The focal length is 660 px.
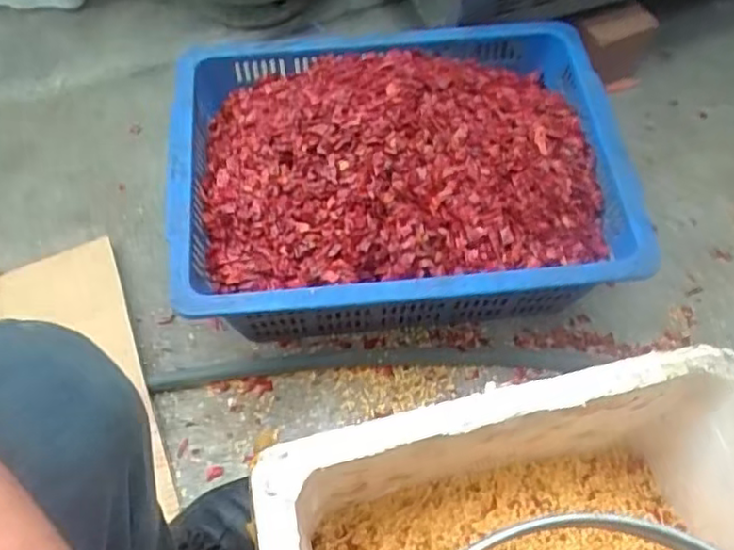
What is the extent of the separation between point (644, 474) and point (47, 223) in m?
0.90

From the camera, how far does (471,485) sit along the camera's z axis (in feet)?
2.16

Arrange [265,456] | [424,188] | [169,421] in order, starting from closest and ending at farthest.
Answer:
[265,456] → [424,188] → [169,421]

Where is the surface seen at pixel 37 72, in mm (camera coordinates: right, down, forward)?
(-550, -337, 1109)

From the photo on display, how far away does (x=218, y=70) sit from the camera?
897 mm

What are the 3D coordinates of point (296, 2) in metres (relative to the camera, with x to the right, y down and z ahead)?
(-0.126, -0.487, 1.185)

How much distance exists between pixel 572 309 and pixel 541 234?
0.19 m

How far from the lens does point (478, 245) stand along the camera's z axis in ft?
2.39

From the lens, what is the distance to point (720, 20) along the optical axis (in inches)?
42.09

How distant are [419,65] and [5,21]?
807 mm

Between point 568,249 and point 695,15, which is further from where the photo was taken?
point 695,15

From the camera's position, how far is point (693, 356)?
56.0cm

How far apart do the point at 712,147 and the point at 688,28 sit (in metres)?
0.20

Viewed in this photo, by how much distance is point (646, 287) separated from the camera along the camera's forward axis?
905mm

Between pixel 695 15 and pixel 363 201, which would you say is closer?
pixel 363 201

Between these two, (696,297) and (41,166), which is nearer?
(696,297)

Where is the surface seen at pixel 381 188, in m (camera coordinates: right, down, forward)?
(0.016, -0.096, 0.737)

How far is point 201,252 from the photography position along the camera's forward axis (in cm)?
78.2

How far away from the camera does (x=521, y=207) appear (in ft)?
2.43

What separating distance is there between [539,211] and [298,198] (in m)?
0.28

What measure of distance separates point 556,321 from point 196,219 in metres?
0.49

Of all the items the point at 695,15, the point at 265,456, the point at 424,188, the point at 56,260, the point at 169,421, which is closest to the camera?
the point at 265,456

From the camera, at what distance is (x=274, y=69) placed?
900mm
